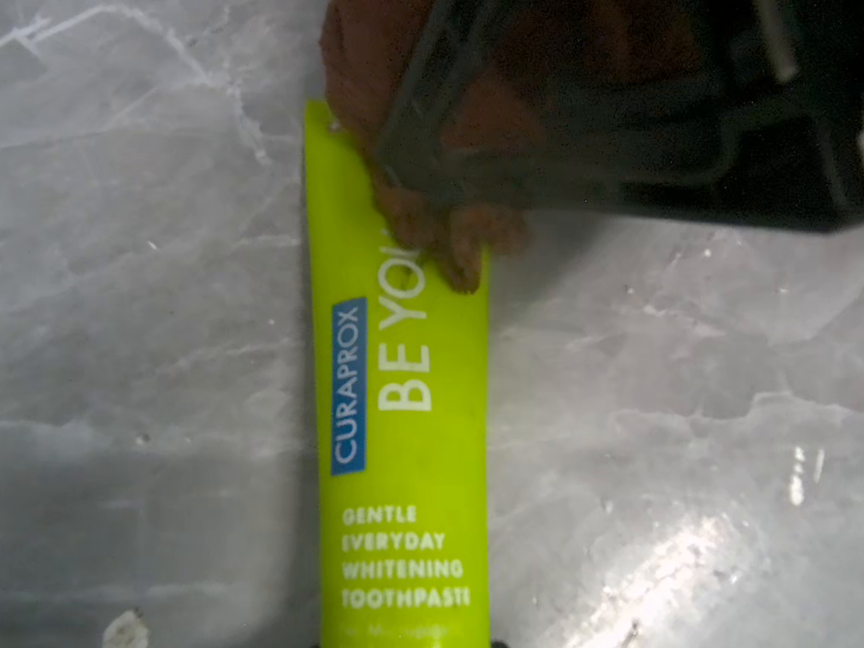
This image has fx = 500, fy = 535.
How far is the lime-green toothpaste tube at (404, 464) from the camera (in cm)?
9.5
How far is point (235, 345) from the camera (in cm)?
11.1
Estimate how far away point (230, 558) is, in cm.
10.1
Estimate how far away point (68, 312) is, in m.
0.110
